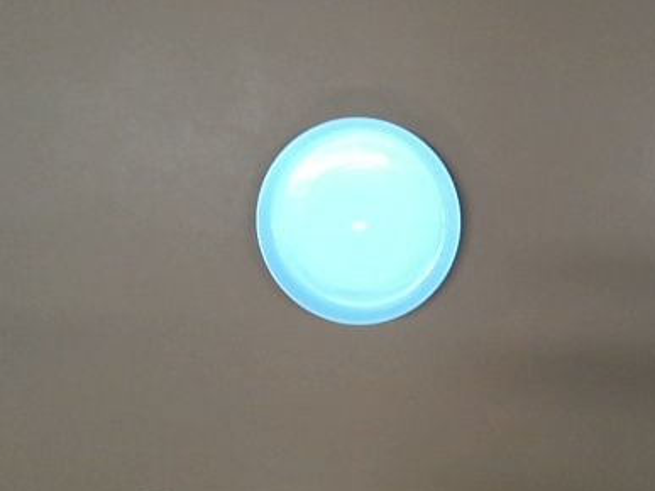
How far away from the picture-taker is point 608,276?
1.893ft

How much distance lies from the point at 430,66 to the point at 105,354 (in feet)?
1.367

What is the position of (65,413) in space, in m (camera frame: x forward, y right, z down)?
(0.683, -0.261, 0.170)

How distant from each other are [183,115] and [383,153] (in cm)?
19.0

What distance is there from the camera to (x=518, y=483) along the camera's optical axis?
1.987 ft

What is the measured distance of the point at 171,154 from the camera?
0.643m

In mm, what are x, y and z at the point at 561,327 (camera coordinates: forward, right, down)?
(588, 218, 76)

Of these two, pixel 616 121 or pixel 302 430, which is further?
pixel 302 430

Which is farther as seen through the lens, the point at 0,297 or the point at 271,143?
the point at 0,297

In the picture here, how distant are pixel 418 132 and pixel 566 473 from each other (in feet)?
1.158

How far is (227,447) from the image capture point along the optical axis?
65.6 centimetres

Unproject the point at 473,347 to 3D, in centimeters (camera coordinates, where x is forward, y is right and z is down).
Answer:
(60.4, 13.8, 9.7)

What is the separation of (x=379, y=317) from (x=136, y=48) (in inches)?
13.15

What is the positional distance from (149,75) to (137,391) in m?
0.303

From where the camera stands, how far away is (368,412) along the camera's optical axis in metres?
0.627

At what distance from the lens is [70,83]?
25.78 inches

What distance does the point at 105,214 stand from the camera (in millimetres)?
659

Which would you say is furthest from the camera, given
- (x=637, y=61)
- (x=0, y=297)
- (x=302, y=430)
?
(x=0, y=297)

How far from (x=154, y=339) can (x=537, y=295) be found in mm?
371

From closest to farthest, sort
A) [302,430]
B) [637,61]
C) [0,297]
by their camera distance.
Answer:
[637,61] < [302,430] < [0,297]

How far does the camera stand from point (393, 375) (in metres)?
0.620

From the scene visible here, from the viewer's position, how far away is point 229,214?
63.7 cm
